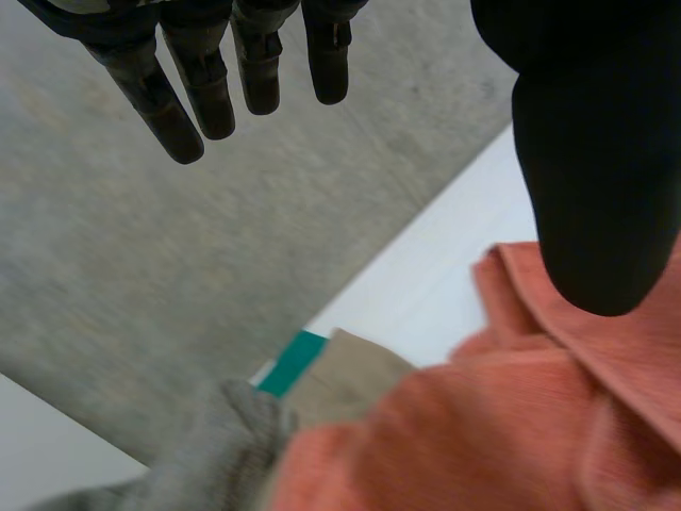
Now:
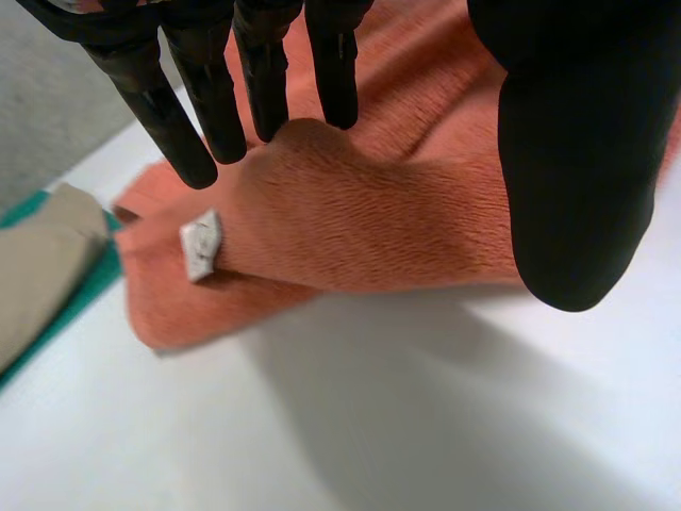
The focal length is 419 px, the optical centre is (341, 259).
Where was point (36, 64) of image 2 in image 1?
[304, 222]
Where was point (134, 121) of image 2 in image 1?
[374, 257]
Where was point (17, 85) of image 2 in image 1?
[290, 242]
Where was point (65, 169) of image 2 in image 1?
[319, 308]
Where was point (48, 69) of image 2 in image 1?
[312, 224]
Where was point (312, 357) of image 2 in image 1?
out of view
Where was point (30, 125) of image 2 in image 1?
[296, 273]
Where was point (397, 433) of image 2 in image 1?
out of view
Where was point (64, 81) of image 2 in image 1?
[322, 232]
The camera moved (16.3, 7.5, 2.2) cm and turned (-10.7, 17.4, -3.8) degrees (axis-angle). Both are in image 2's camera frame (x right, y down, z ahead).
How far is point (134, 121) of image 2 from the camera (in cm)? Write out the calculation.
Same point in image 1: (374, 257)
Lens distortion: small
Without the rotation = (374, 257) rotated by (10.7, -17.4, 3.8) degrees = (247, 174)
Parallax in x = 247 - 134 = 113 px
Pixels from centre = 247 - 341 = -94 px
Depth = (focal length · move right - pixels from centre · move ahead) / parallax = (419 · 16.3 - (-94) · 2.2) / 113 = (6829.7 - (-206.8)) / 113 = 7036.5 / 113 = 62.3 cm
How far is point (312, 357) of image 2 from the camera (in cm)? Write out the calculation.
Same point in image 1: out of view, so can't triangulate
Depth ≈ 20.4 cm
